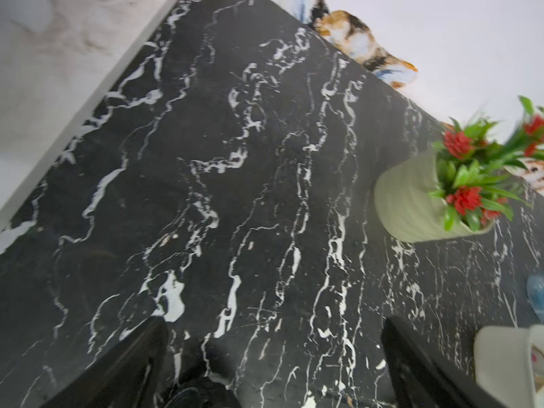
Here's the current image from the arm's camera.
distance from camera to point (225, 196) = 9.5in
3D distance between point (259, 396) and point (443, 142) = 11.3in
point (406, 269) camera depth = 12.1in
